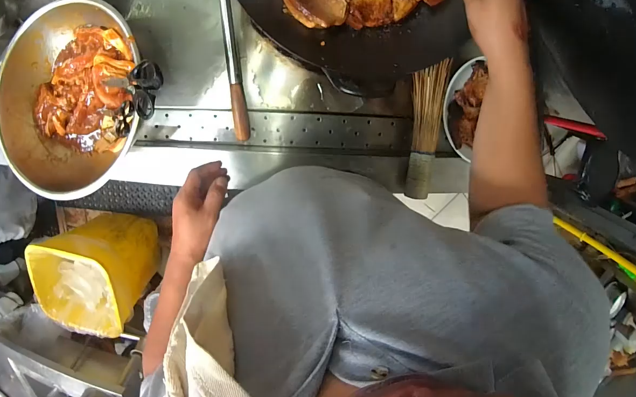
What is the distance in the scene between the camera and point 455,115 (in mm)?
611

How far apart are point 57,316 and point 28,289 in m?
0.537

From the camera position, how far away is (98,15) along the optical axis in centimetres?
42.4

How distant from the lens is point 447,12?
50.0 centimetres

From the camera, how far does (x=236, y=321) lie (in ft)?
0.895

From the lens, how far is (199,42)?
1.819 feet

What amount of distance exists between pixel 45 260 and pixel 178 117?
0.911 m

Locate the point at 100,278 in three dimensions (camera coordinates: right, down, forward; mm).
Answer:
(-818, 353, 1060)

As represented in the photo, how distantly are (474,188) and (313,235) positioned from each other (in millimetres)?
220

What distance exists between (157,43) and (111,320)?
0.985m

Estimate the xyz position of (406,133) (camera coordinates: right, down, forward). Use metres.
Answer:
(0.184, -0.129, 0.658)

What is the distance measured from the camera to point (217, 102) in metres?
0.598

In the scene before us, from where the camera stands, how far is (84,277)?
1.008 metres

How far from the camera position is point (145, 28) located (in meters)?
0.537

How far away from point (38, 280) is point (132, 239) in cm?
45.1

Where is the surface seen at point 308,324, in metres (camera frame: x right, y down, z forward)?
(-0.005, 0.100, 0.247)

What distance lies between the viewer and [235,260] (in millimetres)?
329
